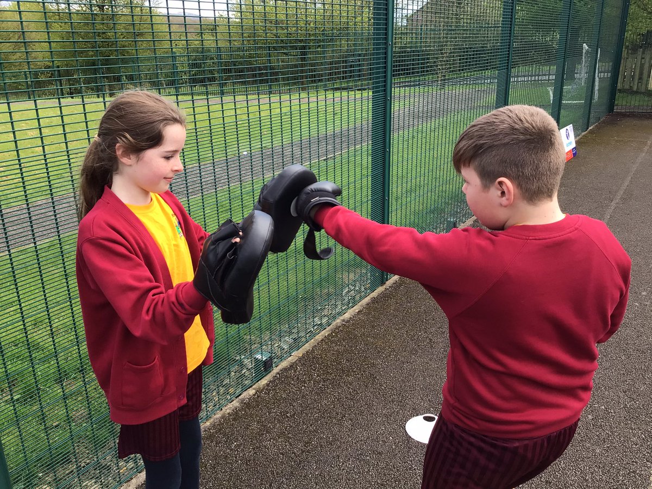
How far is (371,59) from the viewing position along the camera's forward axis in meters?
3.88

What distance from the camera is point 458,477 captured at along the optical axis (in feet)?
5.53

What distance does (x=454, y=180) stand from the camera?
608cm

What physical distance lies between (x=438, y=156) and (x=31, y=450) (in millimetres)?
4346

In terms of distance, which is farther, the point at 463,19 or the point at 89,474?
the point at 463,19

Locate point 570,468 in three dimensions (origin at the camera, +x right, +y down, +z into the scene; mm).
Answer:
(1245, 1142, 2689)

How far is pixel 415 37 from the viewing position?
4340 millimetres

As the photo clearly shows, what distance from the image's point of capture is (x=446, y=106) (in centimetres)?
514

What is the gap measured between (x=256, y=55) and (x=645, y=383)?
10.3 feet

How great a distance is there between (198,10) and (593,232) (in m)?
1.96

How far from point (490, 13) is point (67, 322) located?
197 inches

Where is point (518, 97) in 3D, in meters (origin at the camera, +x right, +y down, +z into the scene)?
(2.51, -1.92, 6.88)

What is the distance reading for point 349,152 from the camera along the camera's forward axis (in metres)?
3.96

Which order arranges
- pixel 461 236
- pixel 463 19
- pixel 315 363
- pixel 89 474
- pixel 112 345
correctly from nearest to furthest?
pixel 461 236 < pixel 112 345 < pixel 89 474 < pixel 315 363 < pixel 463 19

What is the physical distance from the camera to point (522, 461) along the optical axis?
164 centimetres

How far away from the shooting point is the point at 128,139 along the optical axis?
65.5 inches

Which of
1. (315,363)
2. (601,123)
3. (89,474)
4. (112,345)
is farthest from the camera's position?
(601,123)

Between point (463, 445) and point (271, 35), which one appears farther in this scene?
point (271, 35)

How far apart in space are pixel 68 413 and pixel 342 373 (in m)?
1.70

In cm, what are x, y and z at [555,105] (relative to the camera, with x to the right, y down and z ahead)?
(391, -238, 902)

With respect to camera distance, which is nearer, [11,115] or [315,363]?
[11,115]

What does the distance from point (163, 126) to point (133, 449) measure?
1.15 meters

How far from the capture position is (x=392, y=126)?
4.38 meters
